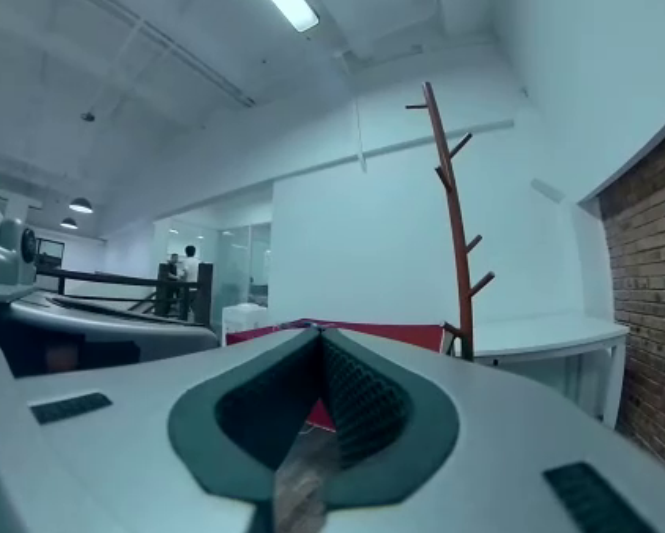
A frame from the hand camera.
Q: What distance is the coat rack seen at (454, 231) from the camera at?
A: Roughly 59.2 cm.
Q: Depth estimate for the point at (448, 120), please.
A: Roughly 150.3 cm.
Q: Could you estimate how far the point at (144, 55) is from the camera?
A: Roughly 156.7 cm.
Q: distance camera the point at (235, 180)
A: Roughly 253.6 cm.
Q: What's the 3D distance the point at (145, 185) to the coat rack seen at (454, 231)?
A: Roughly 539.9 cm.
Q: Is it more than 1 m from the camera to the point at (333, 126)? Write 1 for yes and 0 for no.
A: 1
